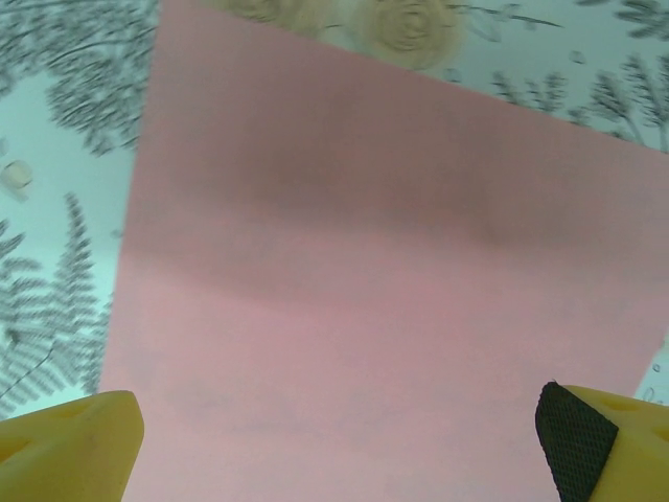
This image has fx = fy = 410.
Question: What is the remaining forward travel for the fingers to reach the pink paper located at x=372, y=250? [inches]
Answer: 2.0 inches

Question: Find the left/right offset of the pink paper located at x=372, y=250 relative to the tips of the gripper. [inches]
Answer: 0.4 inches to the right

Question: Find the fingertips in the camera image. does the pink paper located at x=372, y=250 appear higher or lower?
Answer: higher

